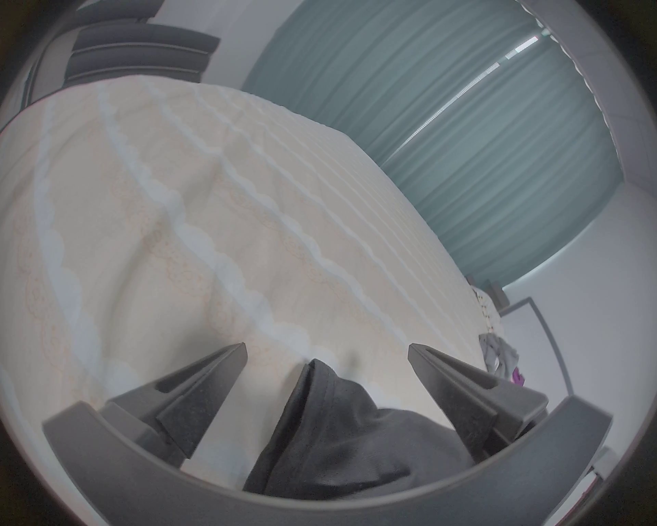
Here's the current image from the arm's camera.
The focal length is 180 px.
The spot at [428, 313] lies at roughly 27.6cm from the camera.
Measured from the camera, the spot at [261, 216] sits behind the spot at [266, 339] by 4.7cm.
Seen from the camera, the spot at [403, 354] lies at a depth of 17.1cm.
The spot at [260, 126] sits 24.9cm from the camera.
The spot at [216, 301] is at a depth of 8.5cm.
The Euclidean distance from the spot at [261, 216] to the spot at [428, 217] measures 156.7cm.
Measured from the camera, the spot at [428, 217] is 136.6cm away.
